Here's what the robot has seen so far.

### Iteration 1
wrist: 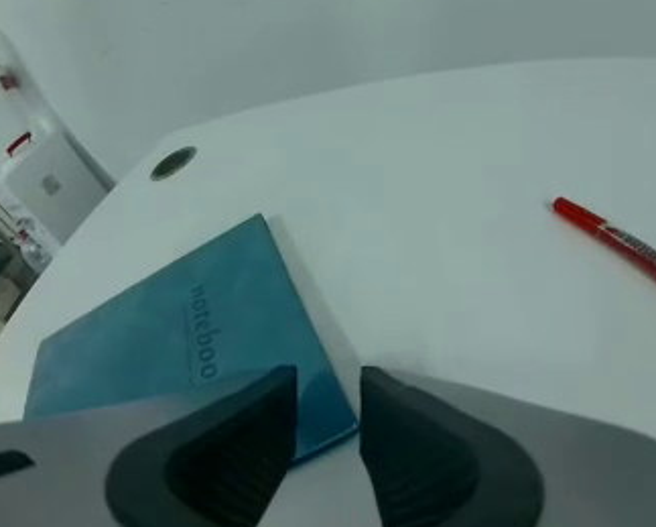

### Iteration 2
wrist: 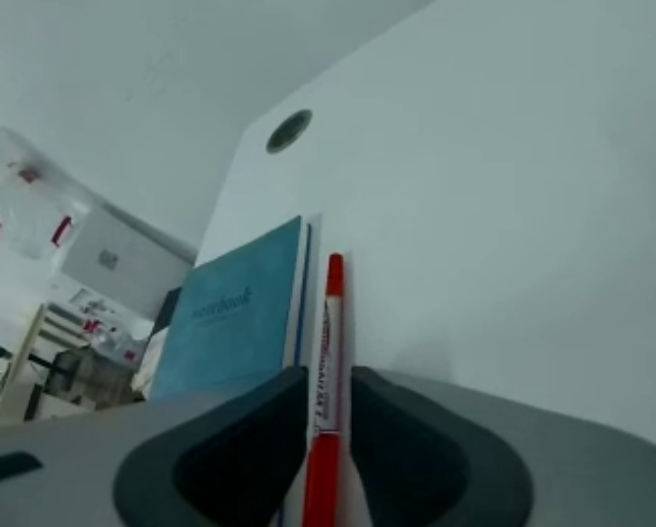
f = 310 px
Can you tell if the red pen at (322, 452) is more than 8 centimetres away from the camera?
Yes
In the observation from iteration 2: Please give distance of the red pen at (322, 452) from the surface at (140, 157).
Around 91.0 centimetres
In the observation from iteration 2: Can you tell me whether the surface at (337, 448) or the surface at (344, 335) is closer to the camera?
The surface at (337, 448)
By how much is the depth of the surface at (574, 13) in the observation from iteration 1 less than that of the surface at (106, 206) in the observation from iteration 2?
63.6 centimetres
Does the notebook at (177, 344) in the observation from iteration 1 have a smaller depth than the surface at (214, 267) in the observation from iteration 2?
Yes
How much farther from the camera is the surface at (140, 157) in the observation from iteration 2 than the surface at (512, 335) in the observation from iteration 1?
63.9 centimetres
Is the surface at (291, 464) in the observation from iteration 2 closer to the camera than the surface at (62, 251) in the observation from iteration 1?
Yes
